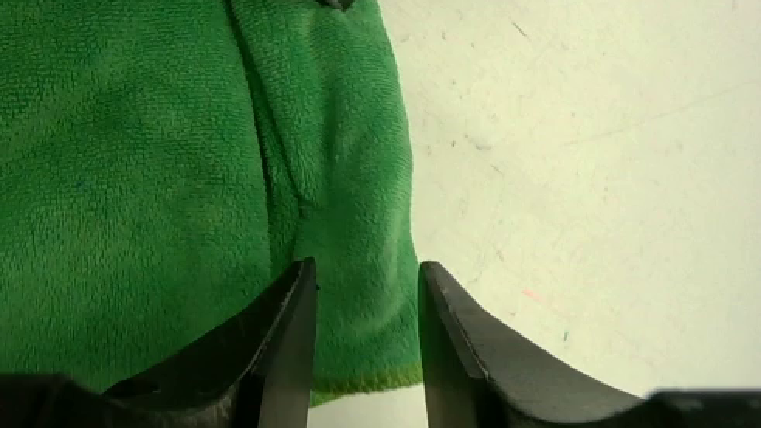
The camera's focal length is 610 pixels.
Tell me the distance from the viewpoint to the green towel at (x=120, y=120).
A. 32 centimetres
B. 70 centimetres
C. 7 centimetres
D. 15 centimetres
D.
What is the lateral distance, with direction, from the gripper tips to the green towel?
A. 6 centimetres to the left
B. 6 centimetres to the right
A.
